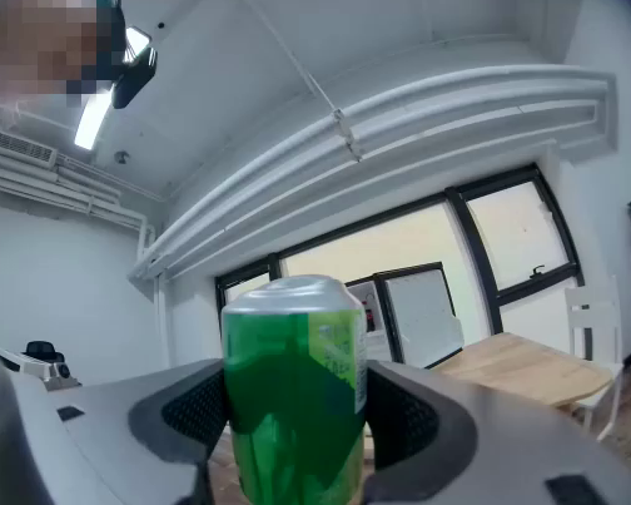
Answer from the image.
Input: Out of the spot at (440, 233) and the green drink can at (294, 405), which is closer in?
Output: green drink can at (294, 405)
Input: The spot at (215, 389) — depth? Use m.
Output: 0.059
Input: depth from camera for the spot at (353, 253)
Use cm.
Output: 160.8
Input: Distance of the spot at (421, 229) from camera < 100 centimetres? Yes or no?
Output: No
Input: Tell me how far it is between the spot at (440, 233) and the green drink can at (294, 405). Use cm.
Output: 162.4
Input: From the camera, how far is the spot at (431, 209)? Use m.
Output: 1.408
